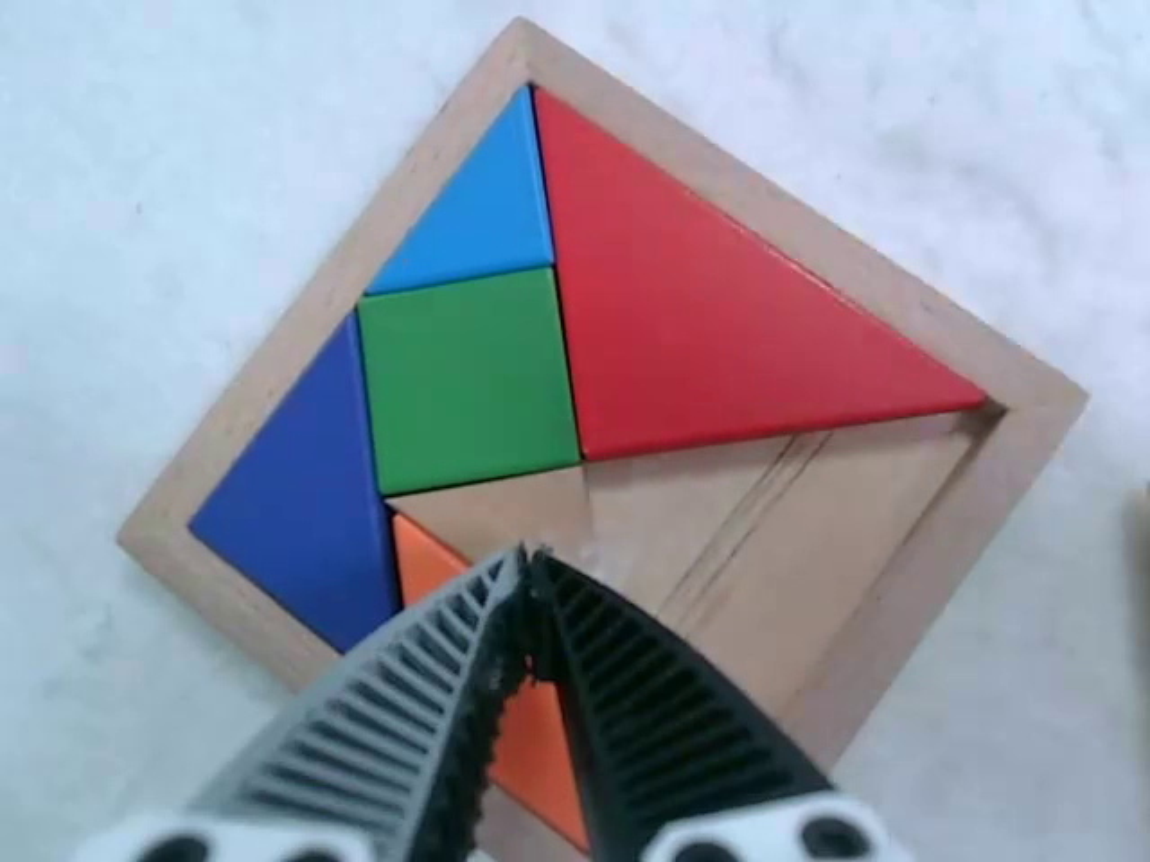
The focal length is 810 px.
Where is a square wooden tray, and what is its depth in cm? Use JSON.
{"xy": [1007, 449], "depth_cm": 13.8}
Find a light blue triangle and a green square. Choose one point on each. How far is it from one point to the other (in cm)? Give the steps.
Light blue triangle: at (475, 207), depth ≈ 14.4 cm
Green square: at (471, 378), depth ≈ 14.1 cm
Offset in the image plane ≈ 3.0 cm
Depth offset = 14.4 − 14.1 = 0.3 cm
Total distance = √(offset in the image plane² + depth offset²) = √(3.0² + 0.3²) = 3.0 cm
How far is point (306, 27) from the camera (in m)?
0.163
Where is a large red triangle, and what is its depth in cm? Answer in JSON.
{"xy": [719, 307], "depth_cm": 14.0}
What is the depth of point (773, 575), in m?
0.141
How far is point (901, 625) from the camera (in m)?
0.138
